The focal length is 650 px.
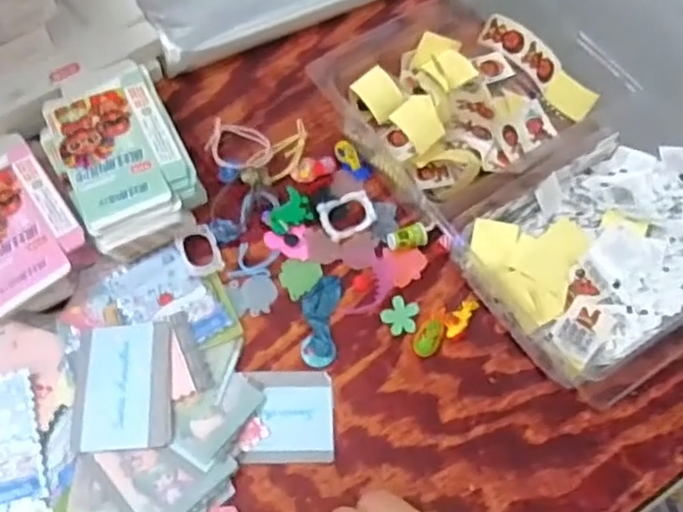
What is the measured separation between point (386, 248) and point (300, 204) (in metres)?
0.076

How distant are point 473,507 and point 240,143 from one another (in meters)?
0.337

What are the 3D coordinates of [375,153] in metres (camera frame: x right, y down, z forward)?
(0.026, -0.082, 0.526)

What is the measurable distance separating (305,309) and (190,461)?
0.440ft

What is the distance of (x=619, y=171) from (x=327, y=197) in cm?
23.1

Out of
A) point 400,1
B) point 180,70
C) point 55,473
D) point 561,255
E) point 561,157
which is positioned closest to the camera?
point 55,473

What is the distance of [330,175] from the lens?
530 mm

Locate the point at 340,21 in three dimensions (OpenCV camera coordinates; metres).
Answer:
(-0.003, -0.219, 0.617)

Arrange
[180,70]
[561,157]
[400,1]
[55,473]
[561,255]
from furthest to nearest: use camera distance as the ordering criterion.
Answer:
[400,1]
[180,70]
[561,157]
[561,255]
[55,473]

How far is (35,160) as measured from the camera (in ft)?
1.642

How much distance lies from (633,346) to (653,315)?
2.8 centimetres

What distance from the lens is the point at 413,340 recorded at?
1.527 feet

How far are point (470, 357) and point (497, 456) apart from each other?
2.76 inches

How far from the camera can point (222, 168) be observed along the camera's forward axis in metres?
0.530

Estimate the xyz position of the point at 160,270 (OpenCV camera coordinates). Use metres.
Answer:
(-0.139, 0.011, 0.489)

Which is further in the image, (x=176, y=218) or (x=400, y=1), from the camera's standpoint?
(x=400, y=1)

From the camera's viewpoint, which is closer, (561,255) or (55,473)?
(55,473)

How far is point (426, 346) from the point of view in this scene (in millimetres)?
460

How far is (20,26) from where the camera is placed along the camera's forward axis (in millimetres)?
499

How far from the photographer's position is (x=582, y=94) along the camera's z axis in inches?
21.65

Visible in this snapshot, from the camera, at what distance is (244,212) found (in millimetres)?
513

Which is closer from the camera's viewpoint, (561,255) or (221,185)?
(561,255)

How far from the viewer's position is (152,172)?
0.485m
